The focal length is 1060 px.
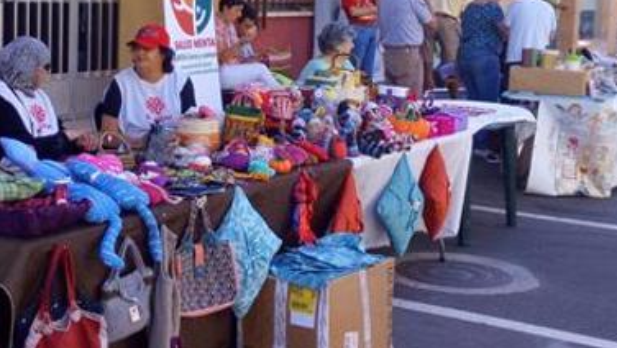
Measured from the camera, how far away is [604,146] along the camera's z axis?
350 inches

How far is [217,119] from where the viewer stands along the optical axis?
5412 mm

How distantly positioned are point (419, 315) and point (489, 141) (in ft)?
16.5

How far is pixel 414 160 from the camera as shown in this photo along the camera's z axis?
6.25 metres

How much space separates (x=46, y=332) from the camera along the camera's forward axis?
3.56m

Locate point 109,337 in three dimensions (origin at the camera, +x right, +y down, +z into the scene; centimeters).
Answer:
(-69, 56, 373)

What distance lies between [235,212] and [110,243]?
0.78 m

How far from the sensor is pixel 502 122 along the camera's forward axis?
723 centimetres

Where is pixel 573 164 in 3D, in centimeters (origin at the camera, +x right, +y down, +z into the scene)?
(218, -8, 895)

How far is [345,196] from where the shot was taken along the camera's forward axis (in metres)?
5.44

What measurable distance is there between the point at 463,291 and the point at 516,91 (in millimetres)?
3128

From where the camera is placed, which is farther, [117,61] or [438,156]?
[117,61]

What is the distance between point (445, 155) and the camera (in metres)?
6.66

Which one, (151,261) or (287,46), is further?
(287,46)

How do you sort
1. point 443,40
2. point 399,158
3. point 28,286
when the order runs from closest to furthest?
point 28,286
point 399,158
point 443,40

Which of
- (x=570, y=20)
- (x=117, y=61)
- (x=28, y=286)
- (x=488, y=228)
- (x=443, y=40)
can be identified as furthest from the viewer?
(x=570, y=20)

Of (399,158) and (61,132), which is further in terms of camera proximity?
(399,158)

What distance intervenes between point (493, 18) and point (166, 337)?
21.9 ft

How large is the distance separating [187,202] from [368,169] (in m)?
1.73

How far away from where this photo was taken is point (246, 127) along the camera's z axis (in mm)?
5335

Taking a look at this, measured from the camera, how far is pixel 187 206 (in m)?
4.24

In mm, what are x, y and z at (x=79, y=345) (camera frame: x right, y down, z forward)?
(-784, 584, 3665)

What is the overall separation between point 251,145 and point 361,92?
1.68 m
